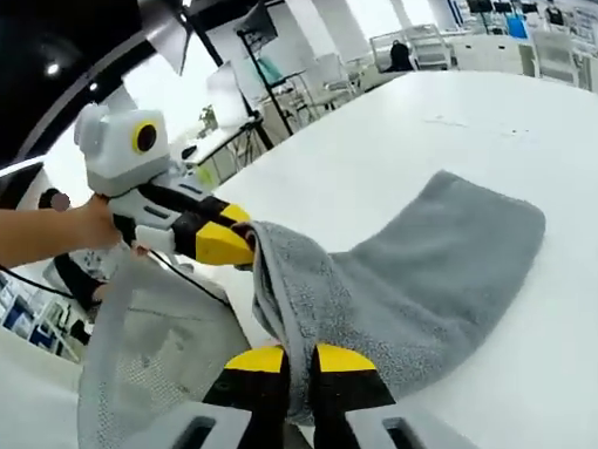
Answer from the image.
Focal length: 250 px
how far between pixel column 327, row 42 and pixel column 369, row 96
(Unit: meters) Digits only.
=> 3.798
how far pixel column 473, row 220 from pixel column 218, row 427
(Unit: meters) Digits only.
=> 0.316
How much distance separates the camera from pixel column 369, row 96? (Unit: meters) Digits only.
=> 0.890
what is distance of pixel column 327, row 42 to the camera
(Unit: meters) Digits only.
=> 3.522
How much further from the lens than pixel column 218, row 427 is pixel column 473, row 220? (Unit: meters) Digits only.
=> 0.203
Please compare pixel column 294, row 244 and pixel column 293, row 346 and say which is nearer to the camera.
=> pixel column 293, row 346
